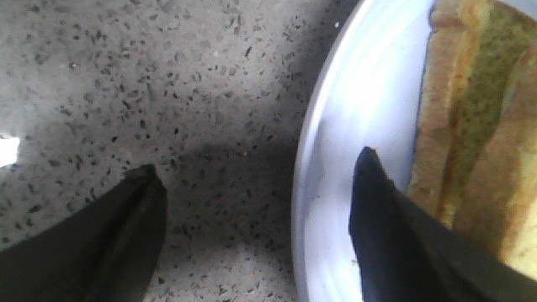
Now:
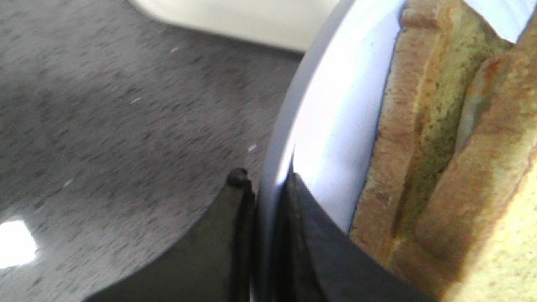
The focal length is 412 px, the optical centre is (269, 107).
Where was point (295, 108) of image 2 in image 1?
moved
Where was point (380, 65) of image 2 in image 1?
moved
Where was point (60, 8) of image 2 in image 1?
out of view
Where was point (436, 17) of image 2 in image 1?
moved
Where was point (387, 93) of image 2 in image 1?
moved
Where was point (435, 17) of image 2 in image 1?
moved
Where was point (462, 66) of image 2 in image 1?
moved
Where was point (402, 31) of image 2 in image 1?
moved
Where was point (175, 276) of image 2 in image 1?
on the gripper
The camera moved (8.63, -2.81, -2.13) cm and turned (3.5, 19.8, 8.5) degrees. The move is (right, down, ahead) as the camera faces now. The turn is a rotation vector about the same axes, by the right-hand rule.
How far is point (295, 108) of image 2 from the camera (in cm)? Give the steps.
Same point in image 1: it moved, so can't triangulate
Estimated depth ≈ 10.6 cm
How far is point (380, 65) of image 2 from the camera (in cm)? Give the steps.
Same point in image 1: it moved, so can't triangulate
Estimated depth ≈ 15.6 cm
